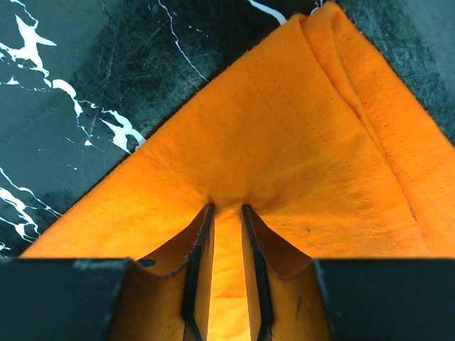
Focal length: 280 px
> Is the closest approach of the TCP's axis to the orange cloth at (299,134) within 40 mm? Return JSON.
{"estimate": false}
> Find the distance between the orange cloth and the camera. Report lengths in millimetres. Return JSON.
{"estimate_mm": 110}
